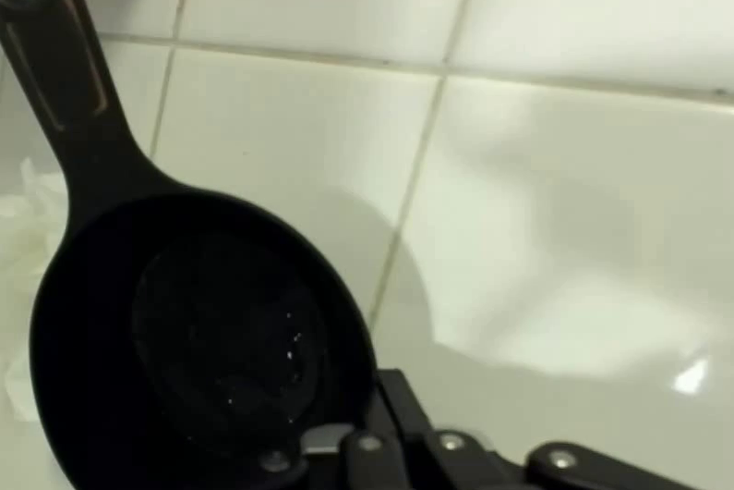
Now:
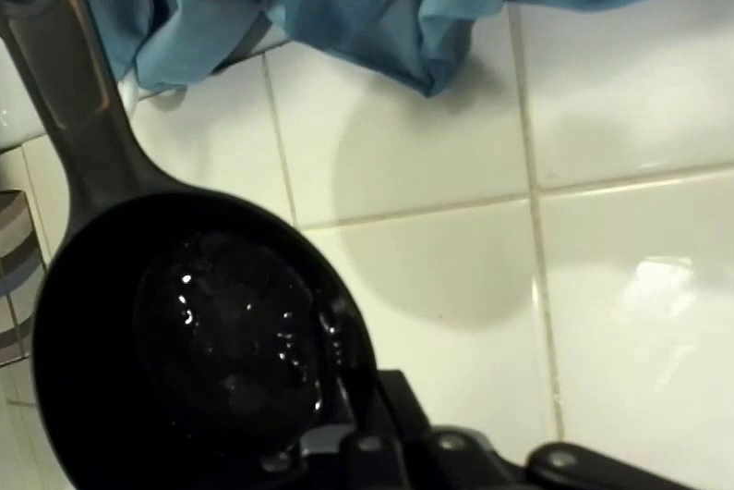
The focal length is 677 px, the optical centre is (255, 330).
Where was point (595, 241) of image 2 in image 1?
out of view
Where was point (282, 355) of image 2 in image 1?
moved
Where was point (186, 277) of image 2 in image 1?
moved
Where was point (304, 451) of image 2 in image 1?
on the gripper
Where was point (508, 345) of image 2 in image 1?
out of view
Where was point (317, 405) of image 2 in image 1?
moved
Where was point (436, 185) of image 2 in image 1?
out of view
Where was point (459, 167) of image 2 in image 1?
out of view
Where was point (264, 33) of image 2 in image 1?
out of view
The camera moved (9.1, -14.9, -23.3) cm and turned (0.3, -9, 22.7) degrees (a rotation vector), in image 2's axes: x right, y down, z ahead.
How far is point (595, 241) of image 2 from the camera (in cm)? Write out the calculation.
Same point in image 1: out of view, so can't triangulate
Estimated depth: about 23.4 cm
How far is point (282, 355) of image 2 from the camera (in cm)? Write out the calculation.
Same point in image 1: it moved, so can't triangulate
Estimated depth: about 18.7 cm
